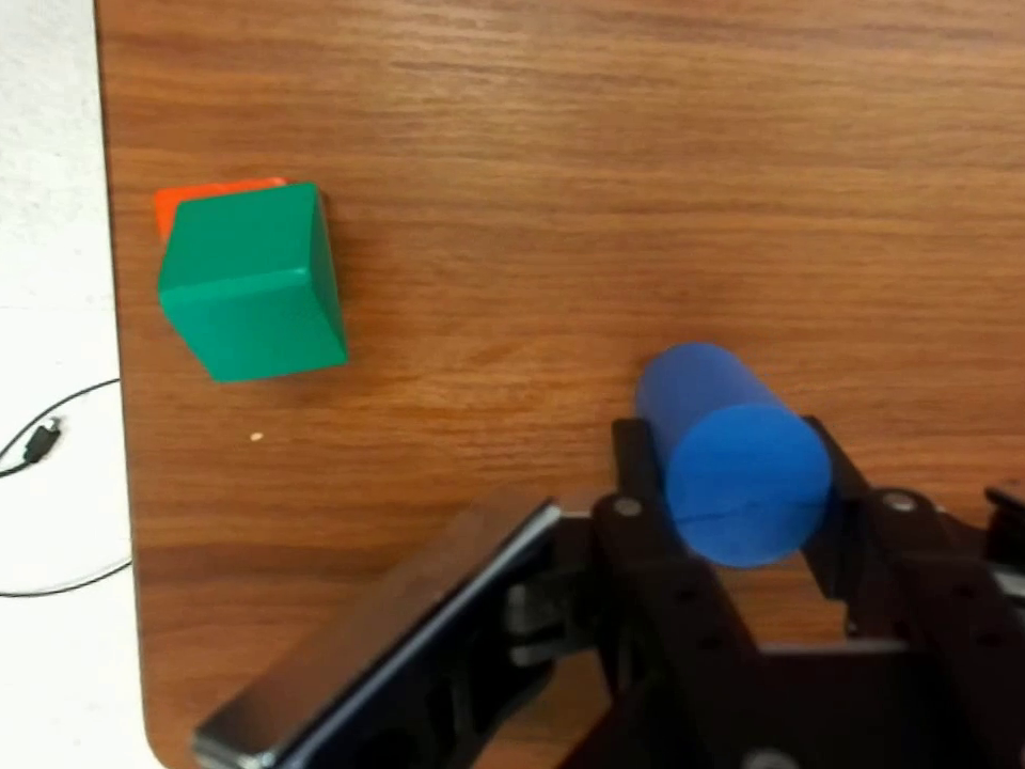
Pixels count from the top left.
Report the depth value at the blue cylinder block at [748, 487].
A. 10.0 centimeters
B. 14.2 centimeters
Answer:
B.
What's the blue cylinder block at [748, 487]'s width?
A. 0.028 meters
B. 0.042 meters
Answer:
A.
